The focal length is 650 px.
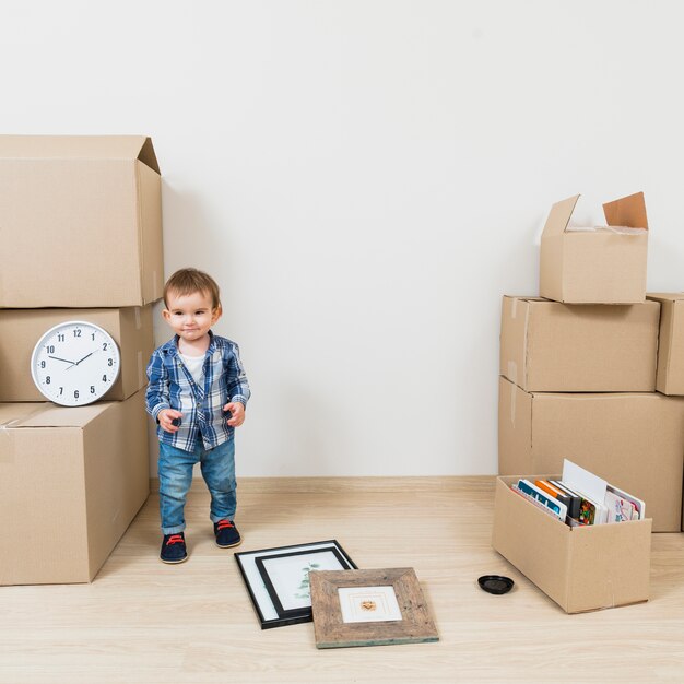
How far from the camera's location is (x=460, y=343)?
6.59 ft

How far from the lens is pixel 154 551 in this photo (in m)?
1.62

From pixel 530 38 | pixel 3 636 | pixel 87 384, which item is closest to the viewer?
pixel 3 636

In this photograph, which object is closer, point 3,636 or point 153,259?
point 3,636

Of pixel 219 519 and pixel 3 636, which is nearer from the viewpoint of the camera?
pixel 3 636

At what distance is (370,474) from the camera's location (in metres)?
2.04

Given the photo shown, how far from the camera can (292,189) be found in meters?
1.91

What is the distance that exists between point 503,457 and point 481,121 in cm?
101

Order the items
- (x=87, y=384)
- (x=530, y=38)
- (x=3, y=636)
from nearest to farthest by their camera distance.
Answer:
(x=3, y=636) → (x=87, y=384) → (x=530, y=38)

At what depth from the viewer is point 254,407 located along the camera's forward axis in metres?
1.99

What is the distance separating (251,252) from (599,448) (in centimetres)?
112

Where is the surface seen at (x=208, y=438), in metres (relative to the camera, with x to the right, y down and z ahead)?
(-0.33, 0.24, 1.61)

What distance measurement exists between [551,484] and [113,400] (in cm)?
110

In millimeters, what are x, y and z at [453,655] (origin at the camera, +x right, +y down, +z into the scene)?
(206, 574, 1200)

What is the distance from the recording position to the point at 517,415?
1.86 meters

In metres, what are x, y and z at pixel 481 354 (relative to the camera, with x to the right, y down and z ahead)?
(0.43, 0.04, 2.02)

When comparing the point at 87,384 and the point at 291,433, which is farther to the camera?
the point at 291,433

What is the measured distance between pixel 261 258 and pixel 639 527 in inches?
47.7

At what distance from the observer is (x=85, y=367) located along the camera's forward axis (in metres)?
1.60

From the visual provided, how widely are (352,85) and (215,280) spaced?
69 centimetres

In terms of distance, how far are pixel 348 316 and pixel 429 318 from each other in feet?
0.82

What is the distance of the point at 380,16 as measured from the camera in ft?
6.10

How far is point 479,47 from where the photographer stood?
74.5 inches
